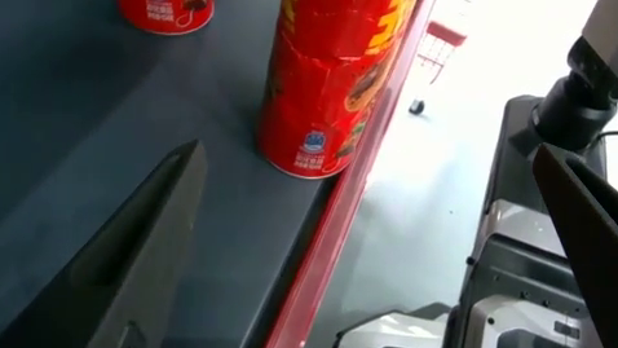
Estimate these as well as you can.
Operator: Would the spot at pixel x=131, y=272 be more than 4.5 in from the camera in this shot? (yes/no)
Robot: no
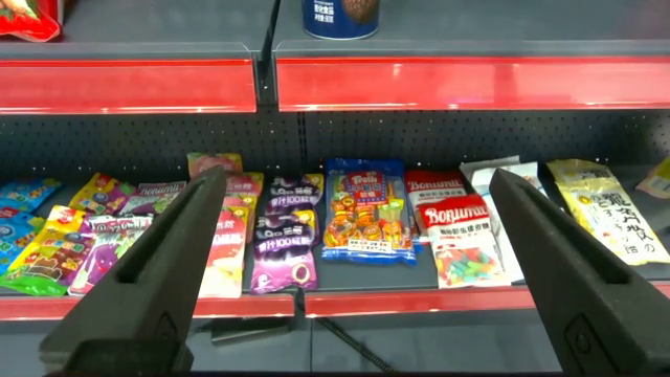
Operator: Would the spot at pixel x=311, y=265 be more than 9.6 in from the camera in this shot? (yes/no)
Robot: yes
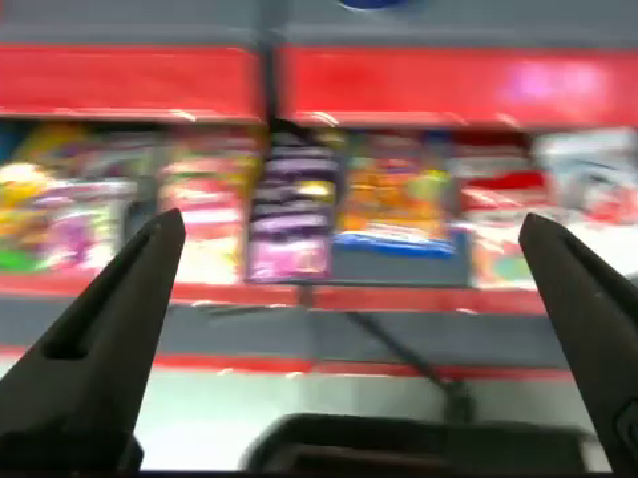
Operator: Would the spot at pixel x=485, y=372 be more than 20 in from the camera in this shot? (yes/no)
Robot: yes
